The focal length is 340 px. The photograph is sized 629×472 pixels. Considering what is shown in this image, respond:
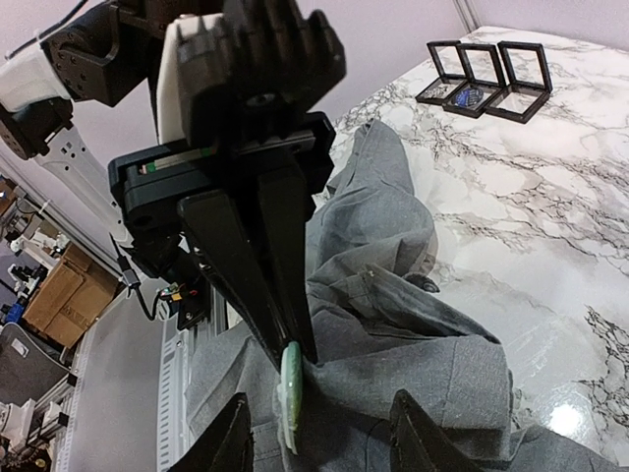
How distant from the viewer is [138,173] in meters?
0.115

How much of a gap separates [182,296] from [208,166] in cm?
41.4

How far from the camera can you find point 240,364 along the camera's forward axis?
323mm

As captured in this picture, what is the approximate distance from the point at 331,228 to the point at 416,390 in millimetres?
239

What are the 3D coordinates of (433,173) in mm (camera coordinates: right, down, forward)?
(141, -73, 380)

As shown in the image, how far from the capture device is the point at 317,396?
0.400 ft

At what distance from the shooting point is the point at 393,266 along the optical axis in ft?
0.895

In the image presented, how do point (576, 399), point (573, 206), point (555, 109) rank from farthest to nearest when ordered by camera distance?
1. point (555, 109)
2. point (573, 206)
3. point (576, 399)

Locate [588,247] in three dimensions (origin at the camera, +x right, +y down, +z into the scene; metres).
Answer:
(0.224, 0.010, 0.213)

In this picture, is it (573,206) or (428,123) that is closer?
(573,206)

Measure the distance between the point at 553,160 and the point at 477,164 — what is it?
0.091 metres

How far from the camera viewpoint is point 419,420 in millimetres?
72

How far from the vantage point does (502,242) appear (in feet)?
0.885

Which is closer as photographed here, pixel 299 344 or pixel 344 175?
pixel 299 344

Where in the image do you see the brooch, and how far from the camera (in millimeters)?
(290, 393), 107 millimeters

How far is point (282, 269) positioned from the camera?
0.126 m

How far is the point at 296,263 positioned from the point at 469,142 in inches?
13.51

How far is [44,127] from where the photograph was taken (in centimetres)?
30.3
